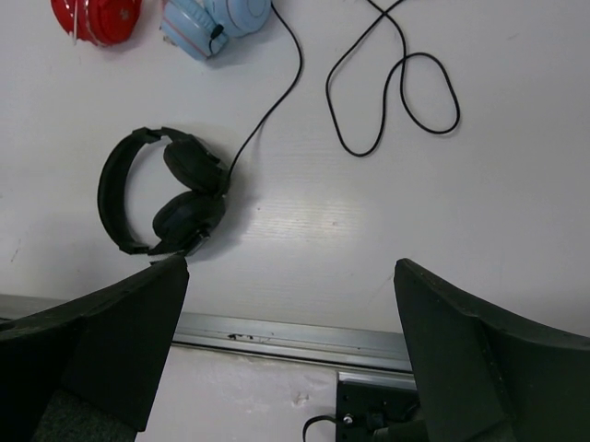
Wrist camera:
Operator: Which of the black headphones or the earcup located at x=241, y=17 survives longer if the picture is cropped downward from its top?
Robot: the black headphones
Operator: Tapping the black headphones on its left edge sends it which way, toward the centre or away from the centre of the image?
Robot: toward the centre
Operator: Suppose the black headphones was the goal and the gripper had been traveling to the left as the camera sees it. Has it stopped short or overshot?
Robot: stopped short
